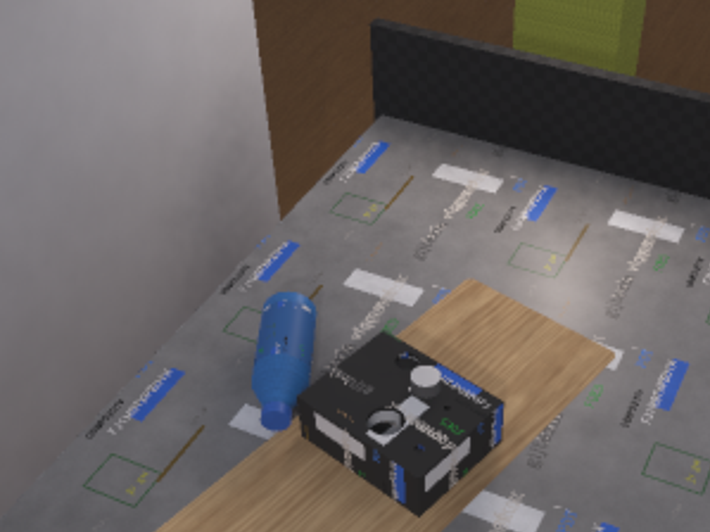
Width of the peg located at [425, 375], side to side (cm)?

3

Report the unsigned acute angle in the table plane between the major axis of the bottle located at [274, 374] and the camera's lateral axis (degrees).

87

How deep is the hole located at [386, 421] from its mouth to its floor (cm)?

2

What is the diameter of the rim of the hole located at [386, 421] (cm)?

4

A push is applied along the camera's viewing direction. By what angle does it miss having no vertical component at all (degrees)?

39

